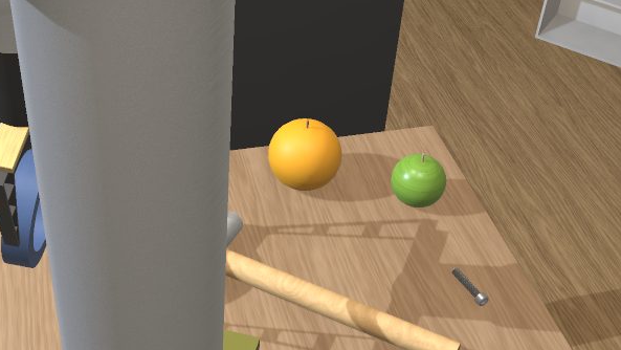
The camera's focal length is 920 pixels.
<question>Between the bolt at <470, 287> and the spot at <320, 110>, which is nearer the lens?</question>
<answer>The bolt at <470, 287></answer>
<question>Depth reading at the hammer at <336, 305>?</question>
<answer>About 34.1 inches</answer>
<question>How far off is the hammer at <336, 305> from the bolt at <470, 287>?</question>
<answer>About 5.6 inches</answer>
<question>What's the z-distance of the spot at <282, 274> from the camera?</question>
<answer>About 35.0 inches</answer>
<question>I want to know how far the spot at <235, 119> is from the camera.</question>
<answer>About 49.1 inches</answer>
<question>Is the separation between the spot at <220, 124> and the camera under 9 inches?</question>
<answer>No</answer>
